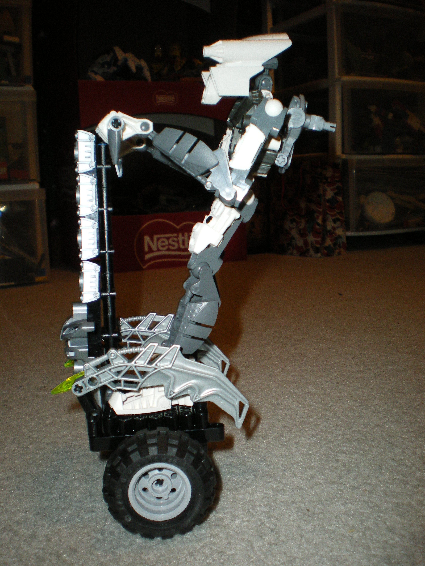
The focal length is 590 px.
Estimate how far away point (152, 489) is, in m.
0.284
